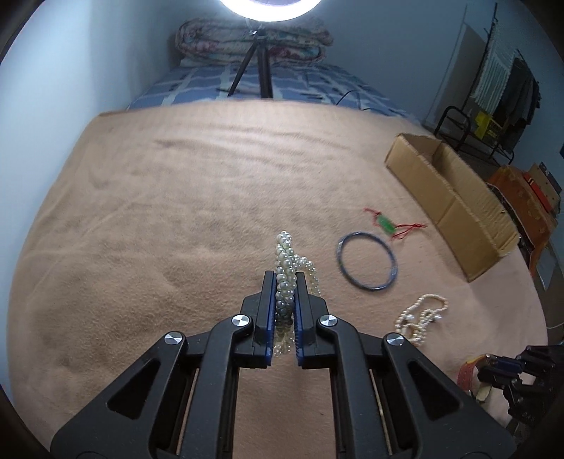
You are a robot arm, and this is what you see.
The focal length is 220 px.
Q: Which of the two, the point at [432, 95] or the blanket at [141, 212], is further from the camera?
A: the point at [432, 95]
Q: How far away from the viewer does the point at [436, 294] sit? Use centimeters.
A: 19.2cm
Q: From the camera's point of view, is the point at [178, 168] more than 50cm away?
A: nope
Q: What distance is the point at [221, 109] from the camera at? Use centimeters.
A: 38.8cm
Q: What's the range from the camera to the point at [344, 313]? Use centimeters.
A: 17.5cm
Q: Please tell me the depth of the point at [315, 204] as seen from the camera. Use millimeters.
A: 254mm
